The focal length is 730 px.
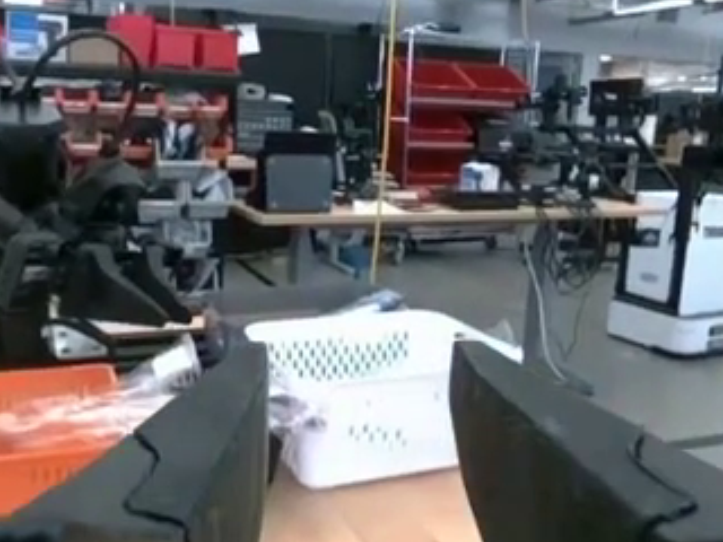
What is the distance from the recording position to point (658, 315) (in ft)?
12.181

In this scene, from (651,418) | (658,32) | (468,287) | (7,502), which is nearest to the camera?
(7,502)

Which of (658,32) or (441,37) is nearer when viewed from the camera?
(441,37)

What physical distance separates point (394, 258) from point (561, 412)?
499.9 cm

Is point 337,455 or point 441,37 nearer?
point 337,455

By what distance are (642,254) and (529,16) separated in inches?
103.19

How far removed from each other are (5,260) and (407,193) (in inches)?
97.78

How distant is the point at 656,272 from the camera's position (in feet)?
12.150

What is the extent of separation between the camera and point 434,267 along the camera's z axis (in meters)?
5.025

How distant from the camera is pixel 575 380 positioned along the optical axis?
10.610ft

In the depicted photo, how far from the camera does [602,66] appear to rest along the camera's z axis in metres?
5.726

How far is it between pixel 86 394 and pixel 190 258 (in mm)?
1833

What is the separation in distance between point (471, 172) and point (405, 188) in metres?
0.276

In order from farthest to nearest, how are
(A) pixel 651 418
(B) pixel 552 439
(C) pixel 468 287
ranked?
(C) pixel 468 287
(A) pixel 651 418
(B) pixel 552 439

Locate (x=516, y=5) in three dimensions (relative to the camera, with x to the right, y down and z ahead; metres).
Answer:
(1.160, -2.024, 5.624)

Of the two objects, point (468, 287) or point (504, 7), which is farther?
point (504, 7)

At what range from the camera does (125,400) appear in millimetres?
478

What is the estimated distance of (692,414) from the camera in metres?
2.992

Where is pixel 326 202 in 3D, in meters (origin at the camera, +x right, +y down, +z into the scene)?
(-0.125, -0.234, 2.463)

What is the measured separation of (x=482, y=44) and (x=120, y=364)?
5.242 metres

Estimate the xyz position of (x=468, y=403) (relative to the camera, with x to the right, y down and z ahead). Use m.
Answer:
(0.014, 0.017, 0.099)

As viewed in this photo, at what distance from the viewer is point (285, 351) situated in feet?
2.083

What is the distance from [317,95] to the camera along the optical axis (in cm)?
500.2
